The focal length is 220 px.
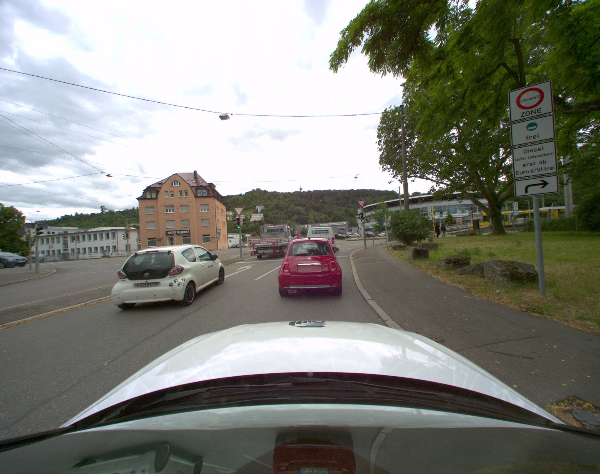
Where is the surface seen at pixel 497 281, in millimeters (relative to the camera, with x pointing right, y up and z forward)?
(4381, -1026, 5096)

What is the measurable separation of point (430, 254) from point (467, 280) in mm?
5456

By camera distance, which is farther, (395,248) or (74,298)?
(395,248)

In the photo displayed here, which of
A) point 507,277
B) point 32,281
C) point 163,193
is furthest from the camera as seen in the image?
point 163,193

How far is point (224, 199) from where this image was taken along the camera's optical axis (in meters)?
61.4

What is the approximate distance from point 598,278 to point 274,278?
817cm

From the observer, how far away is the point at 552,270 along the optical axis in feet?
19.2

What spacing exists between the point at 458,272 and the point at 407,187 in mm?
13518

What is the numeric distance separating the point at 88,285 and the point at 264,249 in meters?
8.53

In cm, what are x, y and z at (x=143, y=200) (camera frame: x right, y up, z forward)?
(-3387, 741, 4745)

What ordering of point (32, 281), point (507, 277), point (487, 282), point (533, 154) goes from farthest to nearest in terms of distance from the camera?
1. point (32, 281)
2. point (487, 282)
3. point (507, 277)
4. point (533, 154)

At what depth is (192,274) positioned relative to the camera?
559cm

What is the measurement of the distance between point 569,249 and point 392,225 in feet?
29.5

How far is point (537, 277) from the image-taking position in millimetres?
4828

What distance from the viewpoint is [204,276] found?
635 centimetres

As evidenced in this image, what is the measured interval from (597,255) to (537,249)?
2386 millimetres

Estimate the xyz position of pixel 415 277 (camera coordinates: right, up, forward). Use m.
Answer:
(3.38, -1.25, 6.80)

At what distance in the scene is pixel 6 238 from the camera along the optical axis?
46402 mm

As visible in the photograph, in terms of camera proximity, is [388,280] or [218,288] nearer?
[388,280]

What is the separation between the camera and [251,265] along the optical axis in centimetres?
1204

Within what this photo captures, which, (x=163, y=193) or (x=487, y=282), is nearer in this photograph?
(x=487, y=282)

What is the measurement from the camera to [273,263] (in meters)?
12.3

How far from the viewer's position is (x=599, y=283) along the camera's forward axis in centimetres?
447
